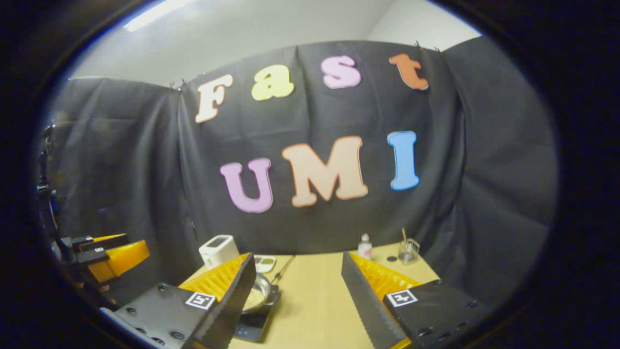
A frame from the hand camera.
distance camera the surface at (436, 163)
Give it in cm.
It's 76cm away.
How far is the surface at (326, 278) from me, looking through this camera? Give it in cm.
Estimated at 64cm.
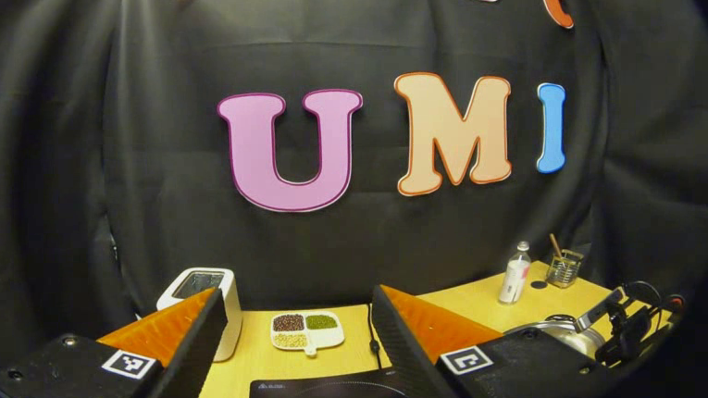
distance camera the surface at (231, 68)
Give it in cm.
It's 53cm away.
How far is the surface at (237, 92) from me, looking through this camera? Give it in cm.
Estimated at 55cm.
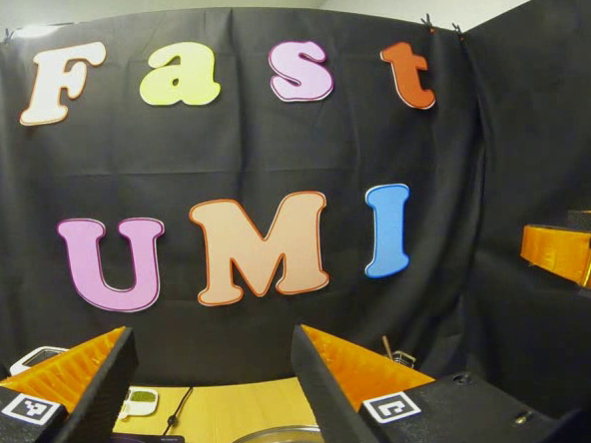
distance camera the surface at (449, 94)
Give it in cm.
It's 87cm away.
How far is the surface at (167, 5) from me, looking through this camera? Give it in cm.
Estimated at 166cm.
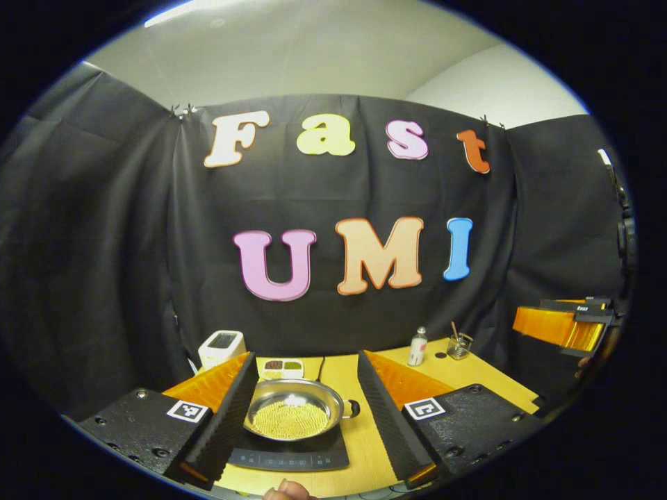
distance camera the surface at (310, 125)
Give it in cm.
It's 74cm away.
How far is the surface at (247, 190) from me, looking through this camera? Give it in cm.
Estimated at 75cm.
